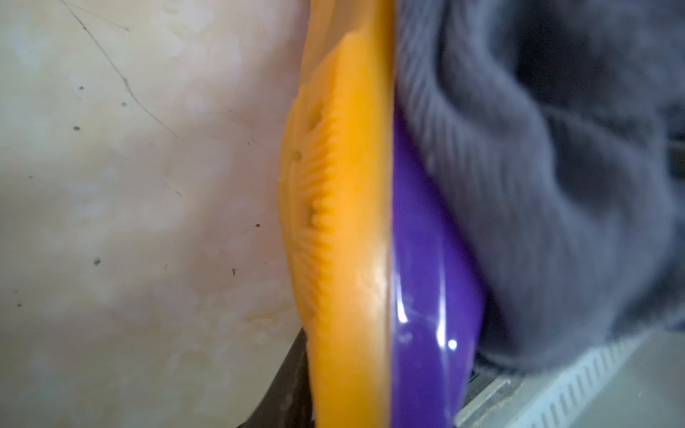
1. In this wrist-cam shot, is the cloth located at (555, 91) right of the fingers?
Yep
